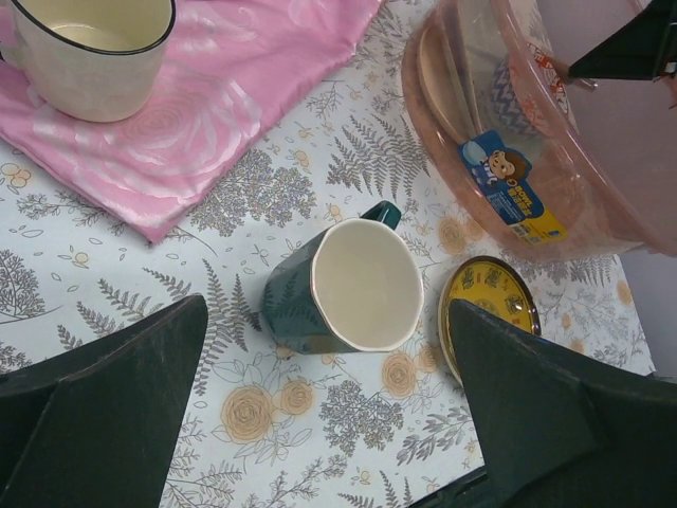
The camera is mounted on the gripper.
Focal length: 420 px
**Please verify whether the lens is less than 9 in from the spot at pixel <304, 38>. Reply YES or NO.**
NO

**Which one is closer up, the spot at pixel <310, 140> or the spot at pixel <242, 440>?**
the spot at pixel <242, 440>

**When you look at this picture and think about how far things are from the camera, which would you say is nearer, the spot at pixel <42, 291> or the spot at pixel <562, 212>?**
the spot at pixel <42, 291>

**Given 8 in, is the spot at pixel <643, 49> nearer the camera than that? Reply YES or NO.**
NO

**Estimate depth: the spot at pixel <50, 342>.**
10.1 in

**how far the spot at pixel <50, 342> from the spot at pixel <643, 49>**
22.3 in

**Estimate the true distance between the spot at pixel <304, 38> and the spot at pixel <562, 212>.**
12.1 in

